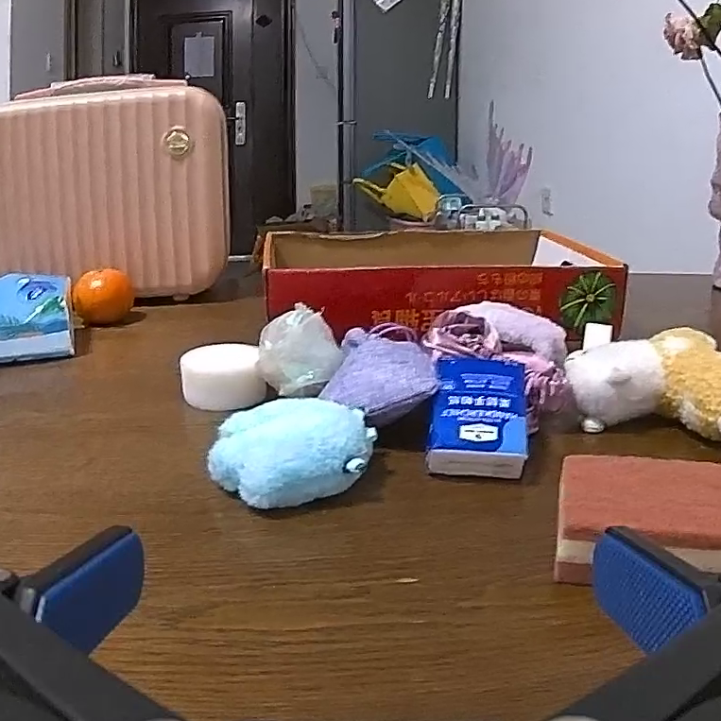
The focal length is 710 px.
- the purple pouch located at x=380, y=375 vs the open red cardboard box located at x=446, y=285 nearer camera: the purple pouch
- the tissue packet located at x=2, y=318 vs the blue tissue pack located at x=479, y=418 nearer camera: the blue tissue pack
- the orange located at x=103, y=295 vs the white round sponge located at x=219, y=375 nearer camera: the white round sponge
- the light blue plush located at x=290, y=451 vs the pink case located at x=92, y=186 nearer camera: the light blue plush
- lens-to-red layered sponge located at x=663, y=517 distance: 27.7 cm
